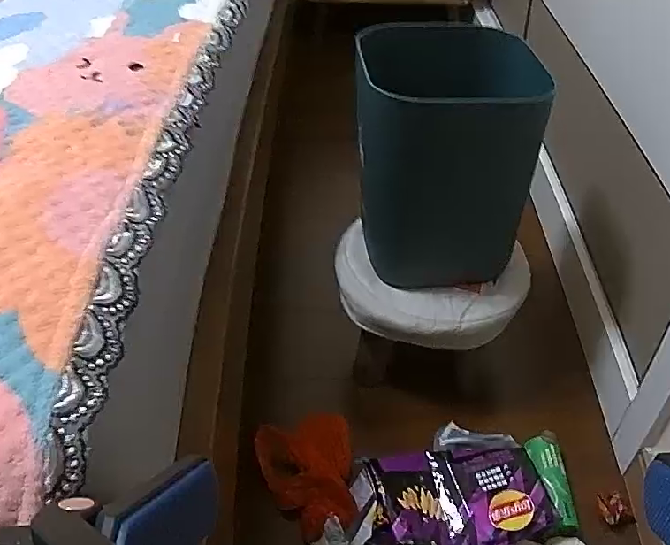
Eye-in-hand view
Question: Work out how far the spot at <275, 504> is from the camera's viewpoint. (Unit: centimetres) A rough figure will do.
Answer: 83 centimetres

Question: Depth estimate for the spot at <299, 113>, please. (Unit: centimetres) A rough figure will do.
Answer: 152 centimetres

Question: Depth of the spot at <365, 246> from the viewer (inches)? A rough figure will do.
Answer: 35 inches

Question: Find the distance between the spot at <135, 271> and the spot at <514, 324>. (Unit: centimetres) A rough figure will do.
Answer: 72 centimetres

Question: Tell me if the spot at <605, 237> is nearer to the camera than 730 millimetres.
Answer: no

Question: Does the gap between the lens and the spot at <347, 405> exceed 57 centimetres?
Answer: yes

